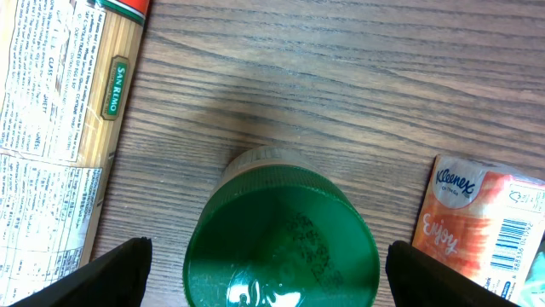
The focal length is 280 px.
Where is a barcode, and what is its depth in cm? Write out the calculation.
Location: (509, 243)
Opposite edges: (503, 270), (516, 220)
Size in the image = sqrt((516 - 503)**2 + (270 - 220)**2) = 52 px
Actual size ~ 2.4 cm
Depth = focal length * actual size / size in the image = 280 * 2.4 / 52 = 12.9 cm
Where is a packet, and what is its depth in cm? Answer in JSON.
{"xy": [481, 225], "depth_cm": 12.9}
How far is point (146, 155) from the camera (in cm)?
16.6
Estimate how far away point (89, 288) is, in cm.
6.5
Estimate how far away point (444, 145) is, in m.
0.171
